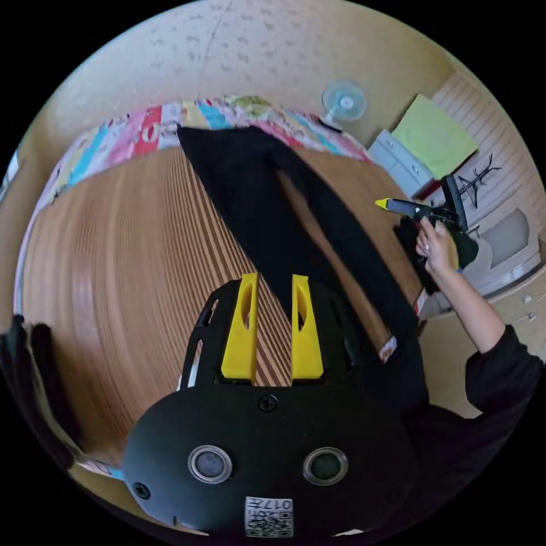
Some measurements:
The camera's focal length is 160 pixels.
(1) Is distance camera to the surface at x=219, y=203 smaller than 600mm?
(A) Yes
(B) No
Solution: (A) Yes
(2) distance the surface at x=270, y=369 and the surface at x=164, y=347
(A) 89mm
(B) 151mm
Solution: (B) 151mm
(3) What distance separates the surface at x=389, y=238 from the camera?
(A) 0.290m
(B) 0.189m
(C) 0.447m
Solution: (C) 0.447m
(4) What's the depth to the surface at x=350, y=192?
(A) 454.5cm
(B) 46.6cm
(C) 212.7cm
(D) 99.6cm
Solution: (B) 46.6cm
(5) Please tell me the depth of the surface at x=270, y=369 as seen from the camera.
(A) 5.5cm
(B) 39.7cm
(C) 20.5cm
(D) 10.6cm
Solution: (C) 20.5cm
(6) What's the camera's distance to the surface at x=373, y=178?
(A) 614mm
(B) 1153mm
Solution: (A) 614mm
